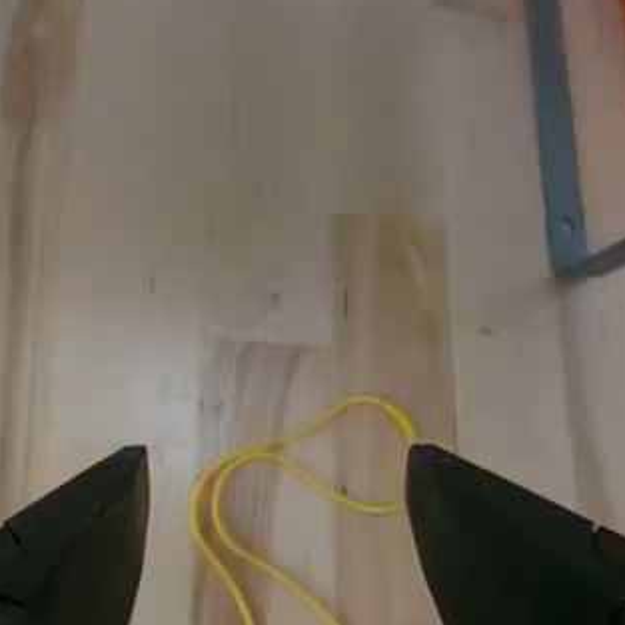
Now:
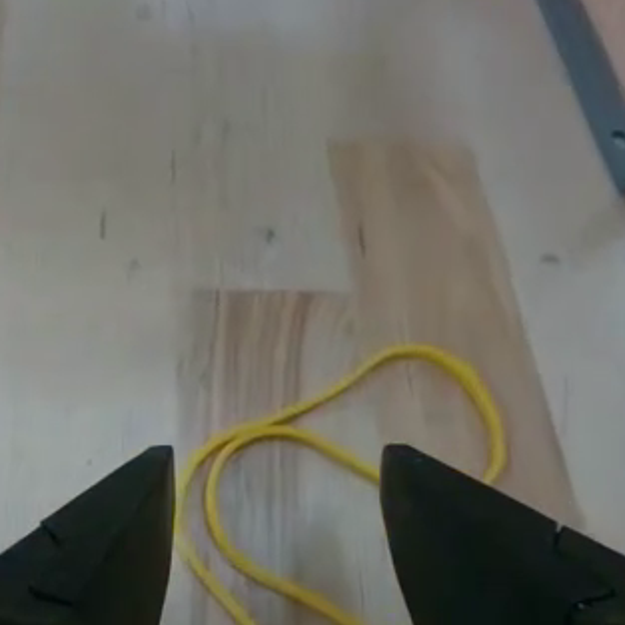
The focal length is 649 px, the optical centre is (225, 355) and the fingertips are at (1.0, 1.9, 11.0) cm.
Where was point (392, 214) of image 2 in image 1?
[372, 282]
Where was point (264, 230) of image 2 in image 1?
[271, 291]
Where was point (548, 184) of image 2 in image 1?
[498, 263]
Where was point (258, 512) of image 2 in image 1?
[247, 515]
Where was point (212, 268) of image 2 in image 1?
[229, 320]
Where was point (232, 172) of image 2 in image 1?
[252, 236]
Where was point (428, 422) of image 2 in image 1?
[372, 457]
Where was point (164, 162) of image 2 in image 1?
[200, 223]
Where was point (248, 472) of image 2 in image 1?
[242, 485]
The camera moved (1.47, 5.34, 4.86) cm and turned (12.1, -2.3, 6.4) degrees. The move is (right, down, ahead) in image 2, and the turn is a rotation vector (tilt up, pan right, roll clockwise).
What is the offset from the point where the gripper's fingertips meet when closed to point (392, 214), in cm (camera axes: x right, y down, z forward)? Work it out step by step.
Match in image 1: (372, 282)
Lens distortion: small
Without the rotation = (372, 282) rotated by (-12.1, 2.3, -6.4) degrees = (398, 402)
Disparity in y = 402 − 214 = 188 px
Pixels from centre = 402 − 355 = 47 px
Depth = (focal length × move down − pixels from centre × move ahead) / disparity = (649 × 5.34 − 47 × 4.86) / 188 = (3465.66 − 228.42) / 188 = 3237.24 / 188 = 17.2 cm
Right of the camera = (x − centre x) × depth / focal length = (392 − 225) × 17.2 / 649 = 4.4 cm
Down from the camera = (y − centre y) × depth / focal length = (214 − 355) × 17.2 / 649 = -3.7 cm
From the fingertips = (right, down, depth) − fingertips = (4.4, -3.7, 17.2) − (1.0, 1.9, 11.0) = (3.4, -5.6, 6.2) cm
Between the fingers? no
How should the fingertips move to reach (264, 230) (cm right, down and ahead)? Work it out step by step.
Match in image 1: (271, 291)
Lens distortion: small
Without the rotation = (271, 291) rotated by (-12.1, 2.3, -6.4) degrees = (298, 422)
Disparity in y = 422 − 230 = 192 px
Pixels from centre = 422 − 355 = 67 px
Depth = (focal length × move down − pixels from centre × move ahead) / disparity = (649 × 5.34 − 67 × 4.86) / 192 = (3465.66 − 325.62) / 192 = 3140.04 / 192 = 16.4 cm
Right of the camera = (x − centre x) × depth / focal length = (264 − 225) × 16.4 / 649 = 1.0 cm
Down from the camera = (y − centre y) × depth / focal length = (230 − 355) × 16.4 / 649 = -3.2 cm
From the fingertips = (right, down, depth) − fingertips = (1.0, -3.2, 16.4) − (1.0, 1.9, 11.0) = (0.0, -5.1, 5.4) cm
Between the fingers? no
